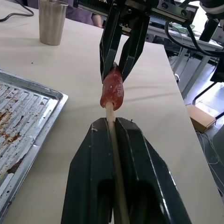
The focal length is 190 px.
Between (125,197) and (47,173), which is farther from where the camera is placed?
(47,173)

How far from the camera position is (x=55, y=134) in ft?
0.597

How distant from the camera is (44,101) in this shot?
0.220 meters

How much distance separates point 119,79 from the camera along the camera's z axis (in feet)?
0.470

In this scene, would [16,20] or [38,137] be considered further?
[16,20]

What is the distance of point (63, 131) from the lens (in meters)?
0.188

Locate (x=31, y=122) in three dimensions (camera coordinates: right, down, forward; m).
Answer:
(-0.084, 0.011, 0.185)

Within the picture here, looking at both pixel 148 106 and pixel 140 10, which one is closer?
pixel 140 10

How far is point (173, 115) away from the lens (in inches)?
11.39

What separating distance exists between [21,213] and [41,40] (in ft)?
1.219

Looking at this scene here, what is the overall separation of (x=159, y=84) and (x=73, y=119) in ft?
0.758

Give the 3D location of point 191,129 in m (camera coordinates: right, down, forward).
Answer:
(0.111, 0.025, 0.267)

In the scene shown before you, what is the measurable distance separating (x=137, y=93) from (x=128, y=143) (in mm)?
253

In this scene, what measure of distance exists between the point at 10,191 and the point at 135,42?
154 mm

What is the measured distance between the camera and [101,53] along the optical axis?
0.163 m

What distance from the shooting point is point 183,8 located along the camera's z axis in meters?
0.163

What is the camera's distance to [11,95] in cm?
21.1
